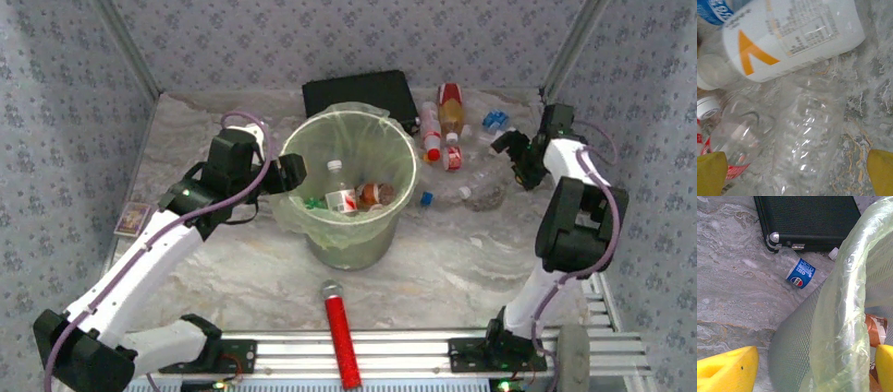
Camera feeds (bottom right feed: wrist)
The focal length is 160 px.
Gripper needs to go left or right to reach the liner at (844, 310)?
right
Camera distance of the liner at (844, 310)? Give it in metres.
0.065 meters
